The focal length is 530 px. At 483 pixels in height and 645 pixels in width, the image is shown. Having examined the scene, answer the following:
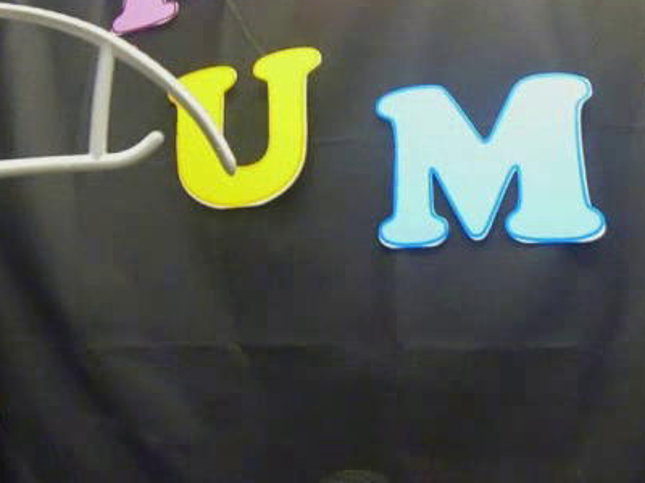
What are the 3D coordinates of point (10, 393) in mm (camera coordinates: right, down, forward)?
(-707, 340, 941)

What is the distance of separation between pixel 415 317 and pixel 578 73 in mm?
520

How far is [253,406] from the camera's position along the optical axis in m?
0.816

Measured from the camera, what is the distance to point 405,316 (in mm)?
755

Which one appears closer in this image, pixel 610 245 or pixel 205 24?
pixel 610 245

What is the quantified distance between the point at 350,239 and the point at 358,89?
0.947 ft

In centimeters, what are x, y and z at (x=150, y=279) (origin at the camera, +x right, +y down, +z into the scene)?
(-31.4, 6.9, 89.8)

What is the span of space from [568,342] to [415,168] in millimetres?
379

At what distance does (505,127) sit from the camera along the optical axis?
0.740 meters

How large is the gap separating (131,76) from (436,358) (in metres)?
0.839

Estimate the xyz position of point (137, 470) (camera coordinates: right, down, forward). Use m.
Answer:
(-0.392, 0.501, 0.894)

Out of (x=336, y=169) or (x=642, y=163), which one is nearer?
(x=642, y=163)

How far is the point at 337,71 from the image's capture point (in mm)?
849

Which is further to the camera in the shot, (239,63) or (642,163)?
(239,63)

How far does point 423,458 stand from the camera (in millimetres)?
717

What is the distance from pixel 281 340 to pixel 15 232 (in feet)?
2.033

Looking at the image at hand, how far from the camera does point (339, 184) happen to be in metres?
0.818

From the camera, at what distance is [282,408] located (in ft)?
2.621

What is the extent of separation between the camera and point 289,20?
0.896 metres

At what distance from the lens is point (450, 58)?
787mm

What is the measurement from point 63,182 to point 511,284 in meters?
0.839
